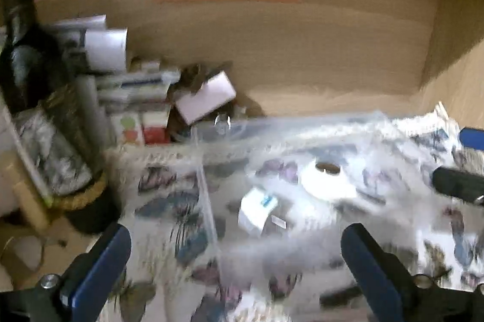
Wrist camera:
Input: The white tape roll less wide than 2 cm? Answer yes or no.
Output: No.
Input: Quick check: how far is the dark wine bottle located at (31, 77) from the butterfly-print cloth located at (219, 308)? Tell me briefly.
Output: About 23.9 cm.
Input: How far from the camera would you say the butterfly-print cloth is? Tell me briefly.
Output: 19.2 cm.
